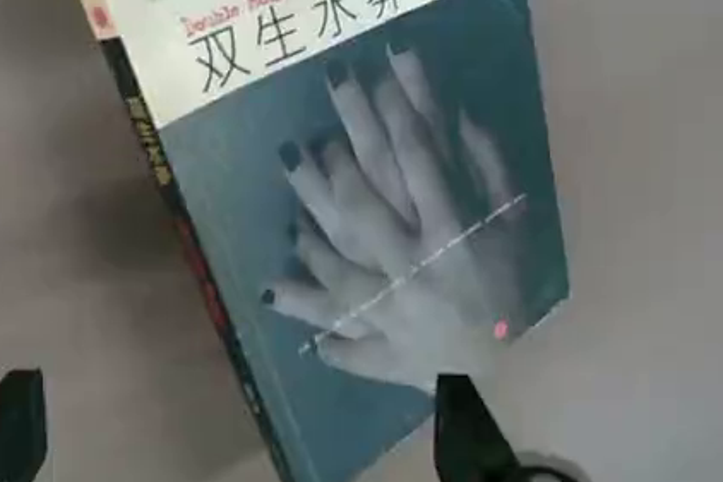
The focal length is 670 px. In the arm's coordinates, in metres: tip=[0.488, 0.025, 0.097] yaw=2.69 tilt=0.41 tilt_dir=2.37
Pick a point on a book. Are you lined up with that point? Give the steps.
Book: at (336, 150)
Spot straight below the gripper: (156, 239)
Error right in the image: about 0.058 m
Error up in the image: about 0.036 m
Image right, in the arm's axes = (cos(yaw), sin(yaw)) = (cos(2.69), sin(2.69)) = (-0.900, 0.436)
Image up, in the arm's axes = (-sin(yaw), cos(yaw)) = (-0.436, -0.900)
Move = error right * image right + error up * image up = 0.058 * (-0.900, 0.436) + 0.036 * (-0.436, -0.900) = (-0.068, -0.007) m
New position = tip + move = (0.488, 0.025) + (-0.068, -0.007) = (0.420, 0.018) m
Length of the move = sqrt((-0.068)^2 + (-0.007)^2) = 0.068 m
Lined up (within 0.02 m)? 0.068 >= 0.02, so no
